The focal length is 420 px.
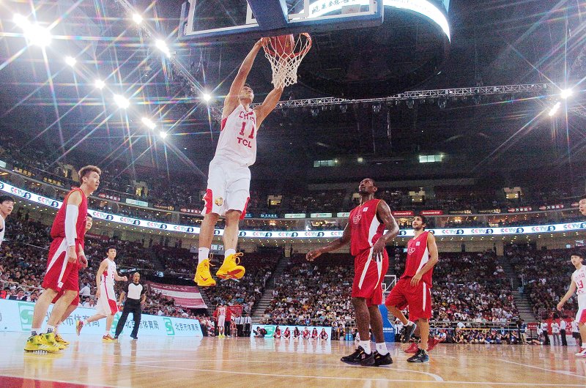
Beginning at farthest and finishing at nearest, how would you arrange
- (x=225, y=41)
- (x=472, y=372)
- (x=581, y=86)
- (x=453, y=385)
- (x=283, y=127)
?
(x=283, y=127), (x=581, y=86), (x=225, y=41), (x=472, y=372), (x=453, y=385)

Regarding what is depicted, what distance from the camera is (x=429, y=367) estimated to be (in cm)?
425

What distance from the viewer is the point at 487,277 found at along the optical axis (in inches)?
1112

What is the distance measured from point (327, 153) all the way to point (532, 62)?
17210 mm

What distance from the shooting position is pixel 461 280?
2770cm

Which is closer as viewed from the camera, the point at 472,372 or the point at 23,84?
the point at 472,372

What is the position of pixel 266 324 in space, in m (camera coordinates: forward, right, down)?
(21.70, -1.37, 6.72)

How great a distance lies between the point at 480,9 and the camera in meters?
17.0

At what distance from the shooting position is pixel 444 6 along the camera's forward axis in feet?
36.6

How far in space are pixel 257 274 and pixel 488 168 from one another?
20036mm

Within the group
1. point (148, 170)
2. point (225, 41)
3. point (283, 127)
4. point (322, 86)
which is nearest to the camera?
point (225, 41)

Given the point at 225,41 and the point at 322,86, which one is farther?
the point at 322,86

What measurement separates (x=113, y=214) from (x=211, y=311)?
976cm

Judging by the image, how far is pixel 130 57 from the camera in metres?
18.7

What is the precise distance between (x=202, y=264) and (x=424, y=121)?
25917mm

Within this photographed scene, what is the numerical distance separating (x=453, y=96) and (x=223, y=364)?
19778 mm

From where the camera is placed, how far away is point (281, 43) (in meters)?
4.91

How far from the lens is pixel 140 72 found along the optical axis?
65.8ft

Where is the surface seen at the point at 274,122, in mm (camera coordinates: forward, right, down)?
(27047, -1197, -4577)

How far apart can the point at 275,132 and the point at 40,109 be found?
47.6ft

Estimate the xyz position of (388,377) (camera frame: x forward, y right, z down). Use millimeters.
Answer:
(3191, 723, 1388)

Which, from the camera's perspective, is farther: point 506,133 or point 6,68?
point 506,133

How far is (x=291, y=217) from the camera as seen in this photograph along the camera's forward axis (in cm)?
3409
